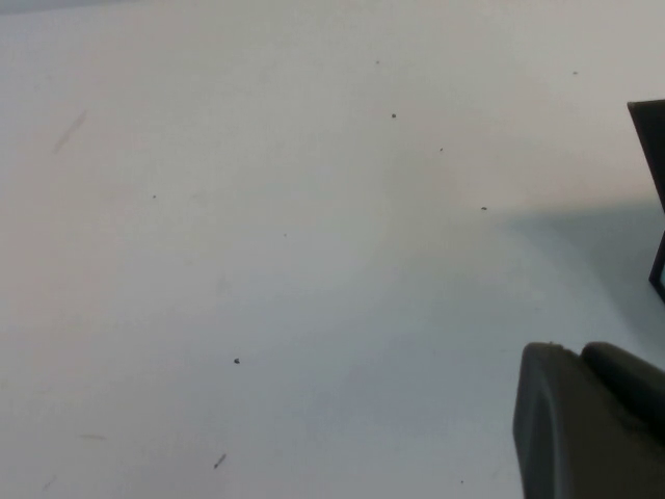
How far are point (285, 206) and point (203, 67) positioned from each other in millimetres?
167

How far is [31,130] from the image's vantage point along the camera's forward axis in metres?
0.41

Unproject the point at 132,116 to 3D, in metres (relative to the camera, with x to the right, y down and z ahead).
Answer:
(-0.128, -0.092, 0.413)

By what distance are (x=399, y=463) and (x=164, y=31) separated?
39.6 cm

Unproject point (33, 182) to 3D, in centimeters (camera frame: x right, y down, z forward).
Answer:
(-17.4, -4.5, 37.4)

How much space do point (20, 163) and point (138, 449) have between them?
8.88 inches

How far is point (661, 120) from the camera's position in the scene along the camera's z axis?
0.26 m

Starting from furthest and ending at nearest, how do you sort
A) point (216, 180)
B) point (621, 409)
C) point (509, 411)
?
point (216, 180) > point (509, 411) > point (621, 409)

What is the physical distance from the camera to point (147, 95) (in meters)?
0.43

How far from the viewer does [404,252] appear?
30.2 cm

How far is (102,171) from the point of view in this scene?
1.235 feet

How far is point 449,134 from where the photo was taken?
35.8cm

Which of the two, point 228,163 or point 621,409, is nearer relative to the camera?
point 621,409

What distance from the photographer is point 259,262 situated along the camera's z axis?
1.019 feet

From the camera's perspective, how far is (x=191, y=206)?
0.35 m

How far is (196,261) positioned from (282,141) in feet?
0.33

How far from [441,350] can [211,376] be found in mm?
98

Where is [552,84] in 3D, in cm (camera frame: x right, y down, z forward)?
(13.3, -10.3, 37.7)

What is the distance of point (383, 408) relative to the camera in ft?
0.81

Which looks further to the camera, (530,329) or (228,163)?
(228,163)

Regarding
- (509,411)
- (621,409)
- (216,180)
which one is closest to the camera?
(621,409)

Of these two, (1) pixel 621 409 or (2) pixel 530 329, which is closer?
(1) pixel 621 409

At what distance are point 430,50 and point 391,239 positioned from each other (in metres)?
0.18
